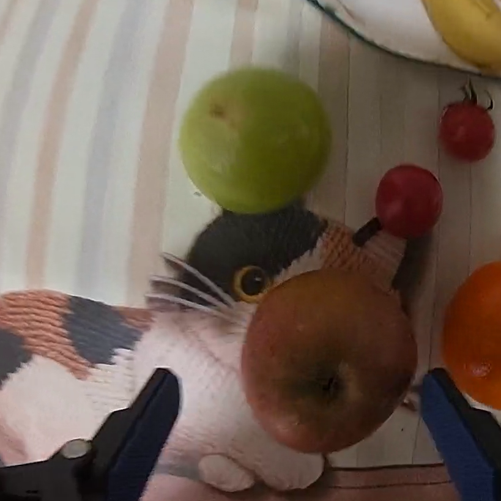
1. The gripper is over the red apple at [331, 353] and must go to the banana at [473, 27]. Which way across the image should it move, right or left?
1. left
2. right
2
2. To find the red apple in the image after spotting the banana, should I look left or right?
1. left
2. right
1
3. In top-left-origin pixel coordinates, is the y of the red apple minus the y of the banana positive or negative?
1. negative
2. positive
2
